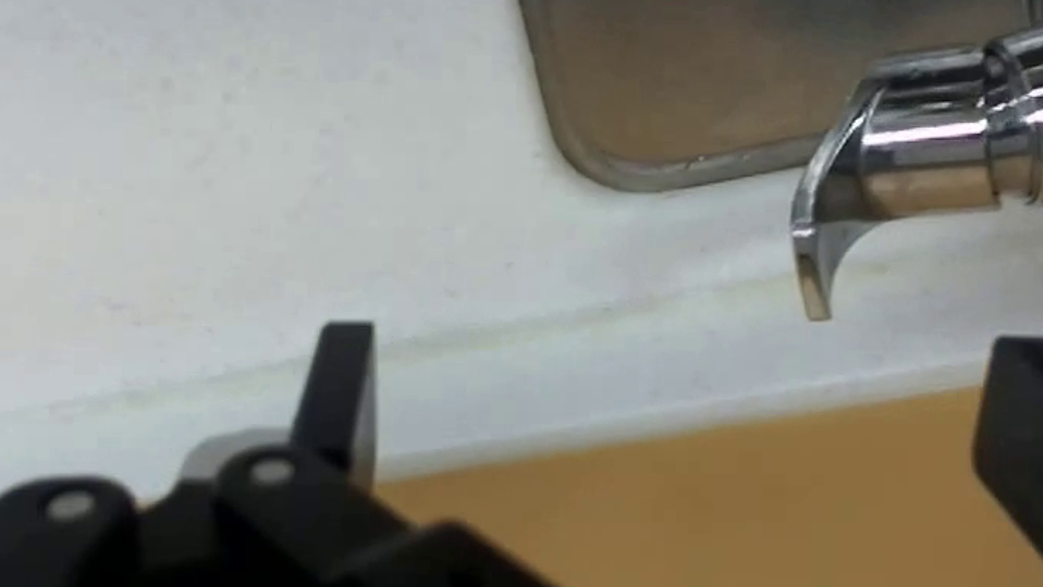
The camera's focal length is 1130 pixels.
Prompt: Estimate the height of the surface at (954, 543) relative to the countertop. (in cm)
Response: 10.5 centimeters

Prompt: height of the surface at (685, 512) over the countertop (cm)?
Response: 8.2 centimeters

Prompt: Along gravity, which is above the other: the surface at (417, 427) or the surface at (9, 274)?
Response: the surface at (417, 427)

